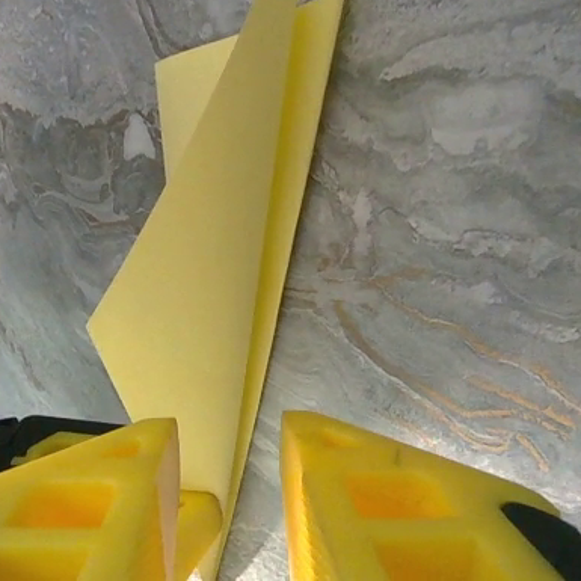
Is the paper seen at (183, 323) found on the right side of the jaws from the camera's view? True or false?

False.

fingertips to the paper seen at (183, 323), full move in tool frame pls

Left by 1.2 cm, then down by 2.1 cm, then forward by 6.2 cm.

